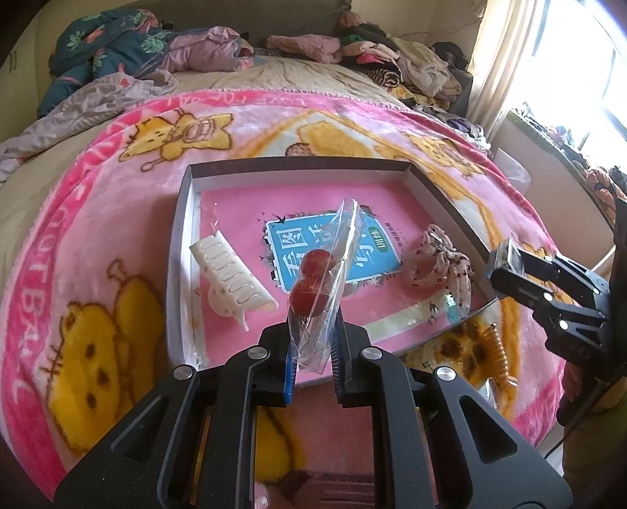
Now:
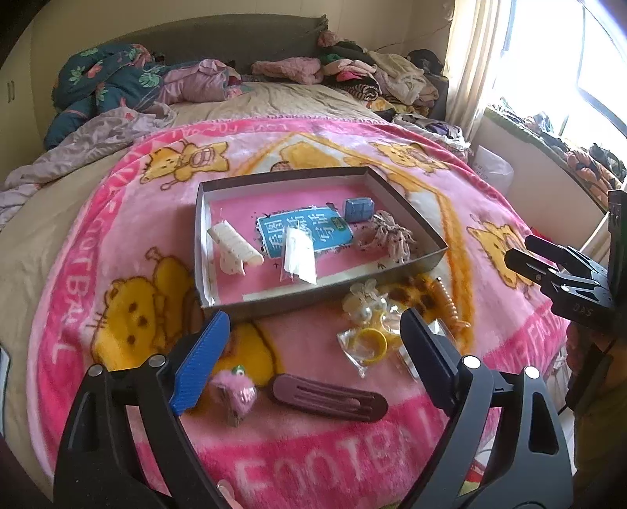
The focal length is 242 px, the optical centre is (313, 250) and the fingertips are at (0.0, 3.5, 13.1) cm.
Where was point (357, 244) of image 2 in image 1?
[410, 276]
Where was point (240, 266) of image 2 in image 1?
[237, 308]
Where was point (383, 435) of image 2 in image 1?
out of view
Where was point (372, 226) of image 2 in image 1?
[429, 250]
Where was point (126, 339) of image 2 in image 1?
[85, 398]
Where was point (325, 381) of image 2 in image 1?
[358, 470]
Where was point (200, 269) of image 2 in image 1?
[176, 306]
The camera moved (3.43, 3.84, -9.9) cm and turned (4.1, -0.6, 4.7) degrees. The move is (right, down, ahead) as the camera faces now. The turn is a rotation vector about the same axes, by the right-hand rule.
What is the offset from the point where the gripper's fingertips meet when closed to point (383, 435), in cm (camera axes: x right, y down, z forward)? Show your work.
In image 1: out of view, so can't triangulate
Depth by eye ≈ 16.9 cm
Right of the camera ≈ 6.6 cm
Down from the camera ≈ 17.3 cm
Offset = (right, down, depth) − fingertips = (6.6, 17.3, 16.9) − (0.0, 3.5, 13.1) = (6.6, 13.8, 3.8) cm
Is that point where the fingertips would close? no
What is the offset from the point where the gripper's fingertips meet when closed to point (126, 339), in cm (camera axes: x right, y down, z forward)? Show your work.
In image 1: (85, 398)
Lens distortion: too large to triangulate
Depth by eye ≈ 18.2 cm
Right of the camera ≈ -19.3 cm
Down from the camera ≈ 9.3 cm
Offset = (right, down, depth) − fingertips = (-19.3, 9.3, 18.2) − (0.0, 3.5, 13.1) = (-19.3, 5.8, 5.1) cm
Is that point where the fingertips would close? no
